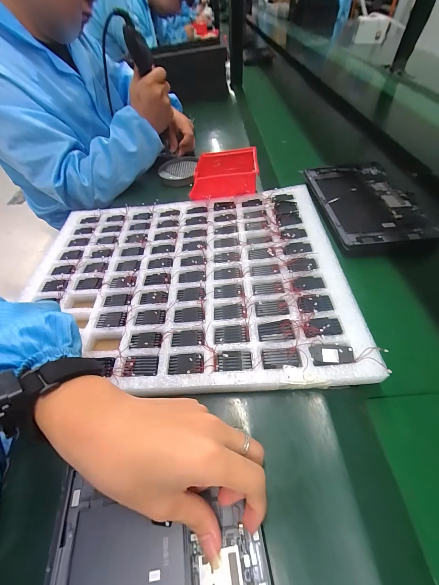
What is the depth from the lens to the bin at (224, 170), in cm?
49.6
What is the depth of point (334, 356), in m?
0.26
